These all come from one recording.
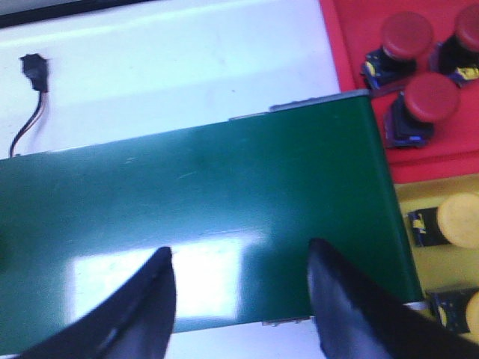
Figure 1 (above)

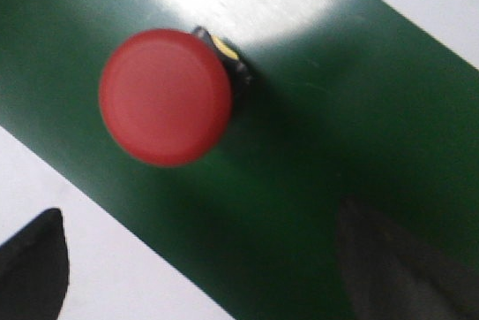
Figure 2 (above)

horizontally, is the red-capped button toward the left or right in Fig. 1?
right

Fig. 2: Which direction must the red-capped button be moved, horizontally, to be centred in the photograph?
right

